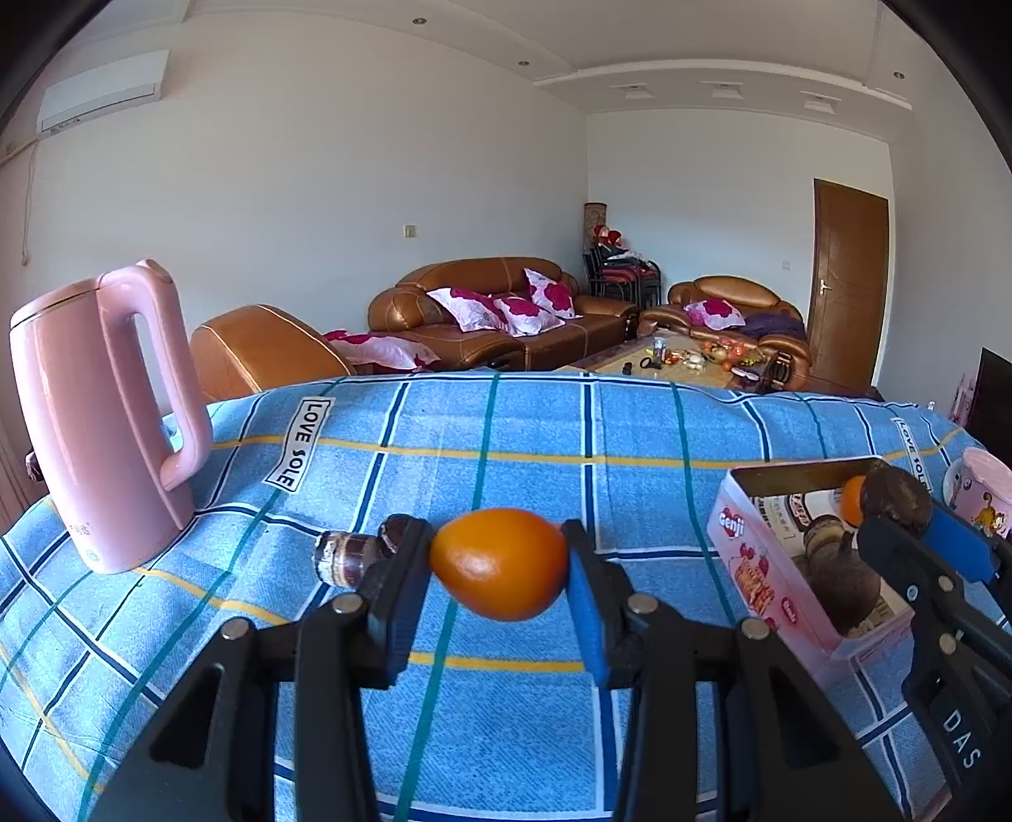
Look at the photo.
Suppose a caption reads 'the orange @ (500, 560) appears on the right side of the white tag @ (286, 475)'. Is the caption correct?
yes
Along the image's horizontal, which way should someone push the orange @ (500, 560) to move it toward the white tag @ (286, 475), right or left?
left
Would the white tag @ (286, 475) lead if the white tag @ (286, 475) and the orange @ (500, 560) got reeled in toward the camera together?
no
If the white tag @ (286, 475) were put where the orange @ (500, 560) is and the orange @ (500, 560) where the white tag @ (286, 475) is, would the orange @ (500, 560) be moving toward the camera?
no
